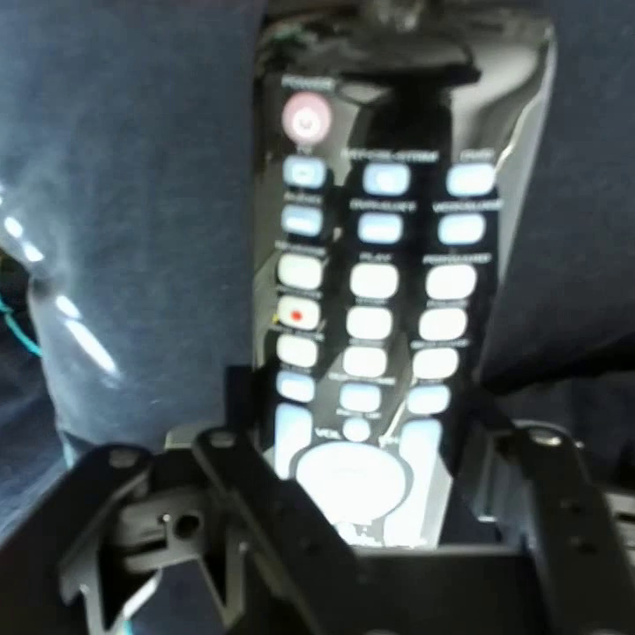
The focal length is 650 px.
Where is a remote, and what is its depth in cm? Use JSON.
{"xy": [404, 86], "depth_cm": 10.6}
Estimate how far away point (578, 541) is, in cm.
8.9
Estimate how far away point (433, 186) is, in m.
0.11
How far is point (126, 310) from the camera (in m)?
0.26
